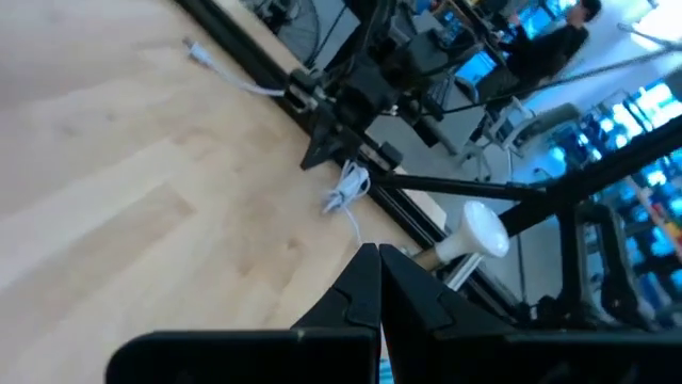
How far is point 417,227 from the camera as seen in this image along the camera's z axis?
67.0 cm

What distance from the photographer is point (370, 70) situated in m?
0.454

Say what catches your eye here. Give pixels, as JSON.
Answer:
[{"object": "person", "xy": [553, 43]}]

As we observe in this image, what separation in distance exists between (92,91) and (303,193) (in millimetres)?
296

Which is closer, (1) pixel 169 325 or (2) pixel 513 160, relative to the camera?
(1) pixel 169 325

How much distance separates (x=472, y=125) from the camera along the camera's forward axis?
43.56 inches

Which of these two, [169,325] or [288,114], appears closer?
[169,325]

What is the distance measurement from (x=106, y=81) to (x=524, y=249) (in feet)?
12.183

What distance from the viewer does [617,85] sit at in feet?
13.206

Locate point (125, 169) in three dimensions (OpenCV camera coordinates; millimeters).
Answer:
(-239, -29, 373)

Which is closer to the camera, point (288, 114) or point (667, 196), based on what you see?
point (288, 114)

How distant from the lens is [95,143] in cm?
36.7

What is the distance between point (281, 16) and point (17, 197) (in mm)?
1735

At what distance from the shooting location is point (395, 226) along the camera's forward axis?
658 mm

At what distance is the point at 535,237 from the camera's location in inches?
150.46

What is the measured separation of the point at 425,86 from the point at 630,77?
4.920m

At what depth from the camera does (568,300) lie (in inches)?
26.18

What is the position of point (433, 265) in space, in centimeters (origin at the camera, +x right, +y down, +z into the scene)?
(14.8, 11.5, 57.0)
